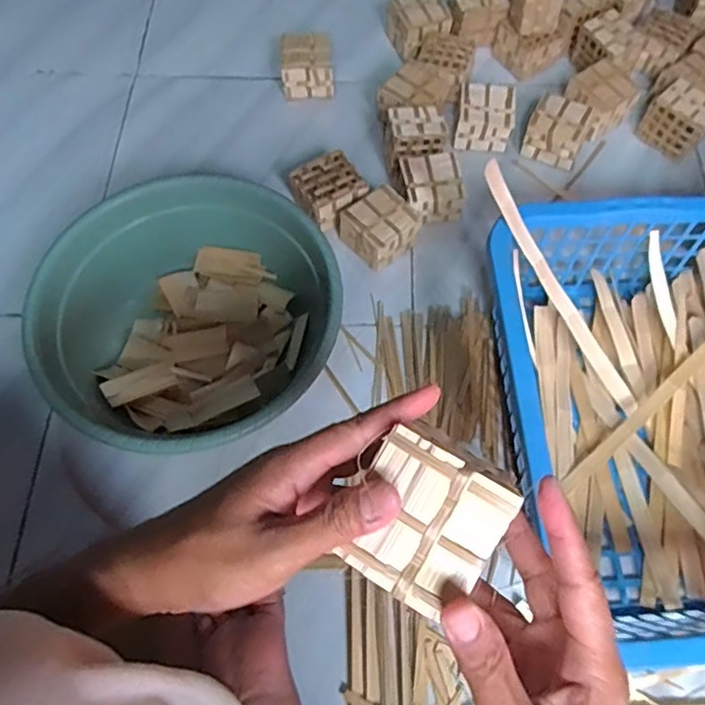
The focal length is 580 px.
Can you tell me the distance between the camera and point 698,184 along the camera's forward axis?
2.491 ft

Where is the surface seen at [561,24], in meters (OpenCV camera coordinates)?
(0.284, -0.447, 0.784)

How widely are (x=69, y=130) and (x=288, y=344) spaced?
452mm

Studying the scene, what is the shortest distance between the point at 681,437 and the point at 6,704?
2.037 feet

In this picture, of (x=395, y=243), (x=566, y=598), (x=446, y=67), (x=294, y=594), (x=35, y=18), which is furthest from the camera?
(x=35, y=18)

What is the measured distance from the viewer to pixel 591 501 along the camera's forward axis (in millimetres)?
589

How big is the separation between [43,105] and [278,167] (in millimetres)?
346

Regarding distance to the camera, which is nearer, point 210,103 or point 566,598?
point 566,598

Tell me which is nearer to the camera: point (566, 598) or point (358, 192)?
point (566, 598)

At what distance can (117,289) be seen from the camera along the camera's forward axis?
0.661 meters

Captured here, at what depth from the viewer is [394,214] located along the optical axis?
2.194 feet

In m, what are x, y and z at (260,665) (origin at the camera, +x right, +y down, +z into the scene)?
(-0.079, 0.270, 0.508)

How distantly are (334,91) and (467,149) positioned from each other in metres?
0.204

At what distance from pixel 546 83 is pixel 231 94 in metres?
0.452

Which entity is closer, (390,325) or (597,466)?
(597,466)

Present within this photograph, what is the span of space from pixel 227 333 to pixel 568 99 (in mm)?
531

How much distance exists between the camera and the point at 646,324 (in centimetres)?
64.7

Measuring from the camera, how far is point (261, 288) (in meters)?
0.667

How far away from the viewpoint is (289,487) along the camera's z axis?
28.5 cm

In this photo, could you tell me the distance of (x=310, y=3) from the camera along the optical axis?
87.4 centimetres

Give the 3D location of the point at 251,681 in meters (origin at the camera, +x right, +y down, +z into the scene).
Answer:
(-0.086, 0.281, 0.501)

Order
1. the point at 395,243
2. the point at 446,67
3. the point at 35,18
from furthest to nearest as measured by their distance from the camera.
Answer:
the point at 35,18 → the point at 446,67 → the point at 395,243

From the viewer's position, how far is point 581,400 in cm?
62.6
